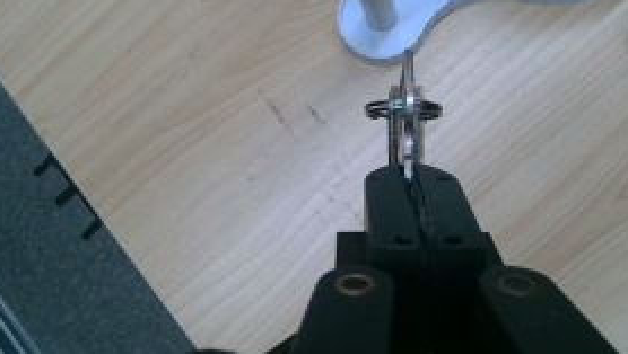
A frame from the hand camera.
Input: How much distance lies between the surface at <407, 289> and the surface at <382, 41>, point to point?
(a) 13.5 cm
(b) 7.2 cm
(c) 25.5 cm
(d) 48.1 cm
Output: (c) 25.5 cm
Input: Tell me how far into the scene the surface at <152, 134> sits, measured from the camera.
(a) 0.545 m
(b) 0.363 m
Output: (b) 0.363 m
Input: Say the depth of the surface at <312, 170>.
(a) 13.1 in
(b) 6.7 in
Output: (a) 13.1 in
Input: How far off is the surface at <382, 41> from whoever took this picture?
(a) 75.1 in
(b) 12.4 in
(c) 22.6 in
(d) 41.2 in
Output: (b) 12.4 in
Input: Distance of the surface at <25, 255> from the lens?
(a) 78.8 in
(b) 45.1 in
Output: (b) 45.1 in
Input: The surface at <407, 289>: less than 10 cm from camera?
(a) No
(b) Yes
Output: (b) Yes
